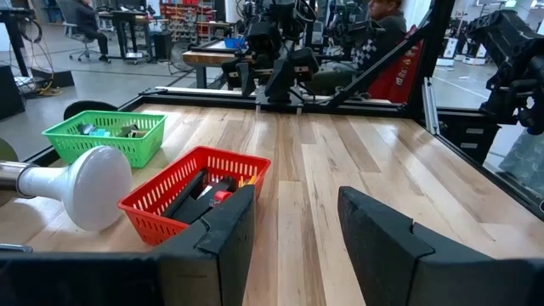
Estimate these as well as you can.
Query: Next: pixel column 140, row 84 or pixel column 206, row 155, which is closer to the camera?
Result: pixel column 206, row 155
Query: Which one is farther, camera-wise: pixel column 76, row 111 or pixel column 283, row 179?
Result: pixel column 76, row 111
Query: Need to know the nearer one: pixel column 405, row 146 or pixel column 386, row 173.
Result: pixel column 386, row 173
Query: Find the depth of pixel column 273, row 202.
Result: roughly 37.1 centimeters
